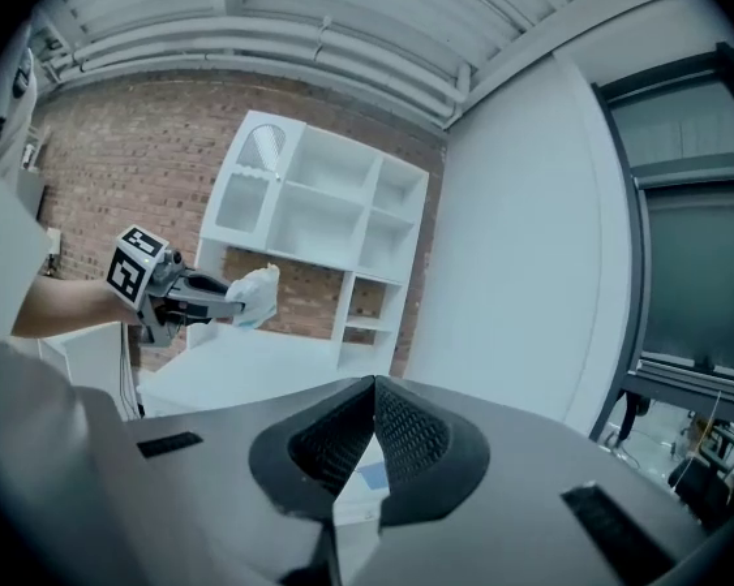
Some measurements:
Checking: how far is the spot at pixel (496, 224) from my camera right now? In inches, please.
33.5 inches.
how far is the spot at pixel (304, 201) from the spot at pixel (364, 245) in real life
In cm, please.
42.0 centimetres.
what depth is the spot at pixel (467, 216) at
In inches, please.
41.5 inches.
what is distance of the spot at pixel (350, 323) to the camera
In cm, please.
94.9 centimetres.
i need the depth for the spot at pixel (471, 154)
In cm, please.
105.3 centimetres.
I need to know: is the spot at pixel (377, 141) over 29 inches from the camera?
Yes.
